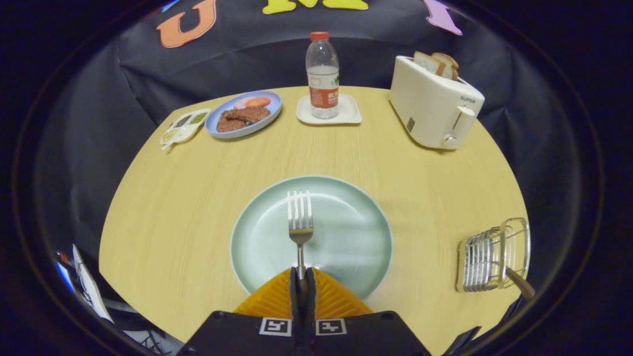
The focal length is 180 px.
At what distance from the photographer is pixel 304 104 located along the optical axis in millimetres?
423

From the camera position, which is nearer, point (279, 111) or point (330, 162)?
point (330, 162)

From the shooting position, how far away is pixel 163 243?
0.214 metres

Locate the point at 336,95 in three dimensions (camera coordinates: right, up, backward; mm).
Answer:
(44, 195, -340)

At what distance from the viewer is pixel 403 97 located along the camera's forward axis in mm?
326

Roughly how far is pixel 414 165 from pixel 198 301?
0.448 meters

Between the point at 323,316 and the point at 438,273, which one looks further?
the point at 438,273

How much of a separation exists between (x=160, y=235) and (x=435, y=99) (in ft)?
1.803

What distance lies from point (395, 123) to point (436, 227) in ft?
0.911

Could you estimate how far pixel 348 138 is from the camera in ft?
1.151

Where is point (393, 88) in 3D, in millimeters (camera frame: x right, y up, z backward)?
(194, 258, -370)

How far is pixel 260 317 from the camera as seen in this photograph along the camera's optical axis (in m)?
0.056

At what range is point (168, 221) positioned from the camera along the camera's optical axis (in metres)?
0.242

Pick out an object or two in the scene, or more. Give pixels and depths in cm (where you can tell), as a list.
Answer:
- fork (300, 224)
- brown handle (518, 281)
- pale green plate (357, 239): 21.7 cm

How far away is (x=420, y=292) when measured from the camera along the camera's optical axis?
0.537 feet

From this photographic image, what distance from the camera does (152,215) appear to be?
0.248m

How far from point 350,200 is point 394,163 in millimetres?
130

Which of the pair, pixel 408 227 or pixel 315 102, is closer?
pixel 408 227
